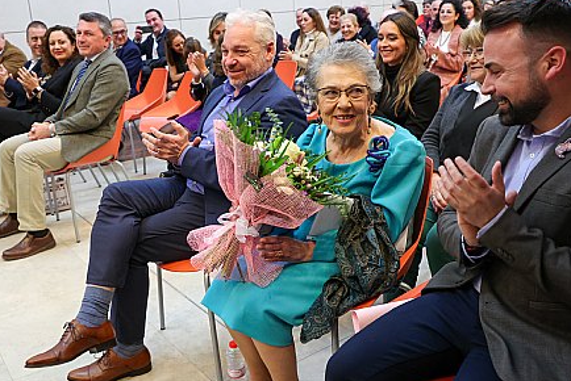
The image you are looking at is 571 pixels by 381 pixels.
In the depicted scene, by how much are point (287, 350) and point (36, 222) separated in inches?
103

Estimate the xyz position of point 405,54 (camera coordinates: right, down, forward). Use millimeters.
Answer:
(647, -734, 3240)

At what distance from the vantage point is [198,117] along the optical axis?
4.43 metres

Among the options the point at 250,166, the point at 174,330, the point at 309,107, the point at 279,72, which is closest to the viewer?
the point at 250,166

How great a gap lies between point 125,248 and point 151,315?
80 centimetres

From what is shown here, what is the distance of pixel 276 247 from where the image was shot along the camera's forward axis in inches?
75.2

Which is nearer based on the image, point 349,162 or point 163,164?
point 349,162

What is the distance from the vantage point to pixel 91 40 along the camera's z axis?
3.84m

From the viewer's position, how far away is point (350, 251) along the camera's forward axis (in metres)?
1.91

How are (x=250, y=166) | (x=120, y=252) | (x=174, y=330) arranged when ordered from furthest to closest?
1. (x=174, y=330)
2. (x=120, y=252)
3. (x=250, y=166)

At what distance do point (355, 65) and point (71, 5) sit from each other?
6.63 metres

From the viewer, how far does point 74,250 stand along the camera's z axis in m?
3.98

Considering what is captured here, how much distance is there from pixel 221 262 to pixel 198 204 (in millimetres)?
616

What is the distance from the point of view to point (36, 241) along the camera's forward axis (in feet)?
13.0

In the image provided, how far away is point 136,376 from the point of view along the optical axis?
254 cm

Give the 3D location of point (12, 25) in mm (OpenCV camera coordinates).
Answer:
(-3342, -2019, 7147)

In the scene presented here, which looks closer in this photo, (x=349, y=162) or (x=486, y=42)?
(x=486, y=42)

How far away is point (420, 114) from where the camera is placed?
125 inches

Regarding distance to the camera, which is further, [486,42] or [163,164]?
[163,164]

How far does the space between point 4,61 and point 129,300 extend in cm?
379

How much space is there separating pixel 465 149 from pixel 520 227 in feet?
4.88

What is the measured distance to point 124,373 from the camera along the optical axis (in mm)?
2503

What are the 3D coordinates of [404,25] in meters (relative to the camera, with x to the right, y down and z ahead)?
(0.63, -0.87, 3.18)
